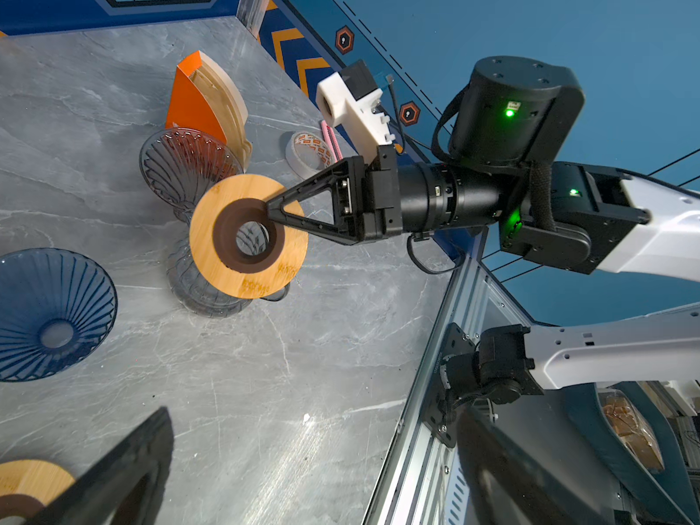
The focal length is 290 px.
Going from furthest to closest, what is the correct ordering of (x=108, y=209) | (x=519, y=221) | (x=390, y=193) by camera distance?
(x=108, y=209), (x=519, y=221), (x=390, y=193)

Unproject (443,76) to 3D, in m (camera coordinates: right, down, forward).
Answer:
(0.173, -0.330, 0.576)

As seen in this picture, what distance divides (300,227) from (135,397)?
8.98 inches

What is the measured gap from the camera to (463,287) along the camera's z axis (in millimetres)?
682

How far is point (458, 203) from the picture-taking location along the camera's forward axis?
0.258m

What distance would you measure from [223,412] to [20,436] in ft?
0.539

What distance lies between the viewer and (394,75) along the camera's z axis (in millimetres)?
609

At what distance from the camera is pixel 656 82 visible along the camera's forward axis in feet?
1.576

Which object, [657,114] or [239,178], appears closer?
[239,178]

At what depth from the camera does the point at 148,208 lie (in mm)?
342

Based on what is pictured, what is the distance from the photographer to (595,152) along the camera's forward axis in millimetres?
550

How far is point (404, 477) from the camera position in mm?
414

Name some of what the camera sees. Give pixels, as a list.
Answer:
- ribbed glass carafe (198, 297)
- round bamboo ring (252, 277)

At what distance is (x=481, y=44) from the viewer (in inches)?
20.90

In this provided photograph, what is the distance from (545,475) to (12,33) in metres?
0.650

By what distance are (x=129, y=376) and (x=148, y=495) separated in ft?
0.857

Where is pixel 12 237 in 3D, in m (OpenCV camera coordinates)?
(-0.336, -0.023, 0.254)

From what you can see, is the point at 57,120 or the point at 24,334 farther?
the point at 57,120
